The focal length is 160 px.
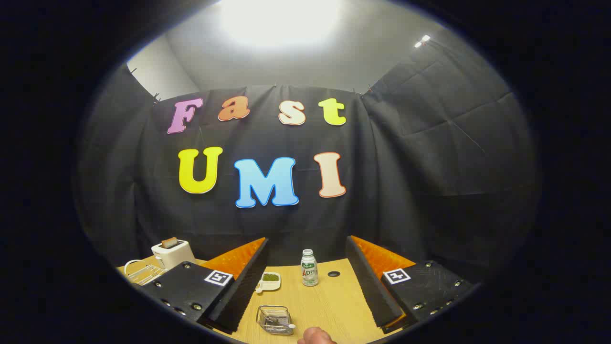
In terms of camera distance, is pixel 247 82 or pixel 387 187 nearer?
pixel 387 187

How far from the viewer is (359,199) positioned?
90.1 cm

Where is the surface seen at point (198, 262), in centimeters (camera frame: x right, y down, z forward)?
(-60.4, 51.9, 55.6)

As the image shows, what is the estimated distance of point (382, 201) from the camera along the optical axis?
0.85 meters

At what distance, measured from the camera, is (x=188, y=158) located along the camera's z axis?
718mm

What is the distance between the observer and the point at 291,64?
3.544 feet

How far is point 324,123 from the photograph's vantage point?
946 mm

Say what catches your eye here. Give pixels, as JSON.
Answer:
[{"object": "tabletop", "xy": [329, 306]}, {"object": "dish rack", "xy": [143, 273]}, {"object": "wire basket", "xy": [274, 319]}]

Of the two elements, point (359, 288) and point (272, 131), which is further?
point (272, 131)

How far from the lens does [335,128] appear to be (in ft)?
3.14

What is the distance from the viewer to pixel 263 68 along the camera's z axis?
41.52 inches

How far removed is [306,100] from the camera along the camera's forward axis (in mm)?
949

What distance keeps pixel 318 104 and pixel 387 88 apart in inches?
20.26

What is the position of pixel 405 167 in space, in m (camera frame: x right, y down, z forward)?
(0.517, -0.068, 0.741)

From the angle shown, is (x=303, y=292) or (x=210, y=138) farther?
(x=210, y=138)

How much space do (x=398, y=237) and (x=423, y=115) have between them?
2.494ft

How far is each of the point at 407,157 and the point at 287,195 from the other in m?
0.69

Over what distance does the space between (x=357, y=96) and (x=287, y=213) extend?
1.07 meters
